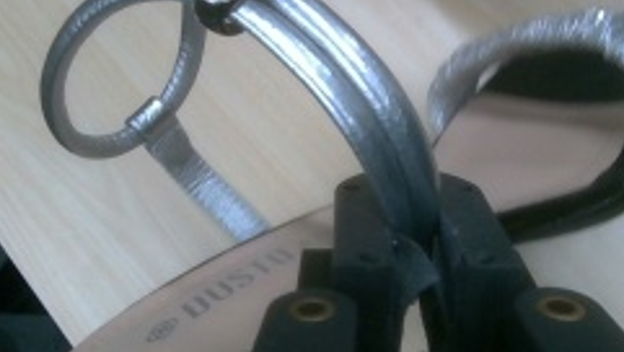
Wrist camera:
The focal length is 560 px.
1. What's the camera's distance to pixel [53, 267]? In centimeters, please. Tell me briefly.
In this image, the depth of pixel [53, 267] is roughly 30.1 cm.
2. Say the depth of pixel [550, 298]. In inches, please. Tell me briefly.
From the lens, pixel [550, 298] is about 2.8 in away.
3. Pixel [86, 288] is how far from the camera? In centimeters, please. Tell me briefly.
The estimated depth of pixel [86, 288] from the camera is 29.5 cm.
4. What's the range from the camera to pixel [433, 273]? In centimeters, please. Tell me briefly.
Measured from the camera, pixel [433, 273] is 8.9 cm away.
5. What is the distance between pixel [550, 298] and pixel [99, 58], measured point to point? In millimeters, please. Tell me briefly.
From pixel [550, 298] to pixel [99, 58] it is 294 mm.
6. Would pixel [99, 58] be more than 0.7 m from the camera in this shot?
No.
